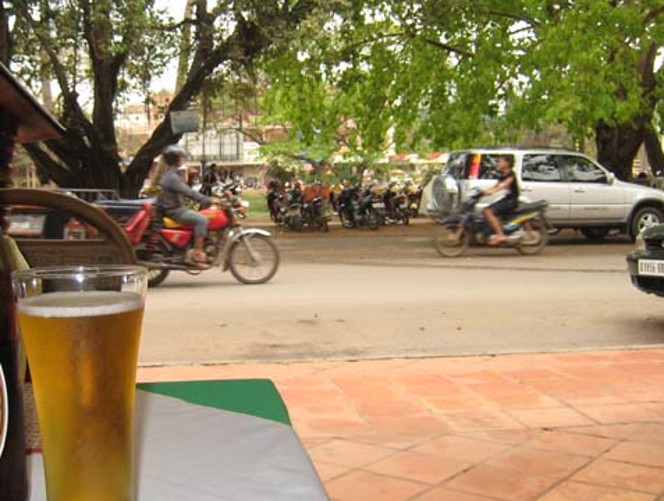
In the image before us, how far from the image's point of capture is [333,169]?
2858 centimetres

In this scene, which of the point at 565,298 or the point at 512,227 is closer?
the point at 565,298

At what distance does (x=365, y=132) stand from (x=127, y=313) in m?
17.7

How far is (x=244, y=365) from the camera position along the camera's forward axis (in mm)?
5323

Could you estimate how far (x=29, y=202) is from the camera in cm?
194

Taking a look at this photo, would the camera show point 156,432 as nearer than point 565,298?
Yes

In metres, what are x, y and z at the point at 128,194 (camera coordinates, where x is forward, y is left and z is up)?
(16.50, 3.87, 1.07)

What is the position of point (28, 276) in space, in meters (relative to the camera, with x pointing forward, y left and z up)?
(0.83, 0.29, -0.02)

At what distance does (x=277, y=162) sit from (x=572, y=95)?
19.6 metres

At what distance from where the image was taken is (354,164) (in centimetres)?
2809

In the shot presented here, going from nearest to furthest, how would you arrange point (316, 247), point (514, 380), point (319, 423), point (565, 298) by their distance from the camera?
point (319, 423) → point (514, 380) → point (565, 298) → point (316, 247)

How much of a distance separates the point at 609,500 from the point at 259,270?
6765 millimetres

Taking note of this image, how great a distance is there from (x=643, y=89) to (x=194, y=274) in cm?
983

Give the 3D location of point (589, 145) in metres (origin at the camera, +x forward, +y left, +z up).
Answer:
(40.14, -11.76, 4.80)

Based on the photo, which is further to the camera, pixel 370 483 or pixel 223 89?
pixel 223 89

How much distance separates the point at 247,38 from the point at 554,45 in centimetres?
501

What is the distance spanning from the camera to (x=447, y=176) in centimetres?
1430

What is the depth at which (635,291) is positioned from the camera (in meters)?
8.67

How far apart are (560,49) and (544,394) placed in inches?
423

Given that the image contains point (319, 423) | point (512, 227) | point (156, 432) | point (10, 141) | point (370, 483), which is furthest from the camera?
point (512, 227)

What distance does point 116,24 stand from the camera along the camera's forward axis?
42.6 feet

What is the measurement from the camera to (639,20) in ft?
46.5

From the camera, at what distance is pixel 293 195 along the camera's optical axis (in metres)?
20.7
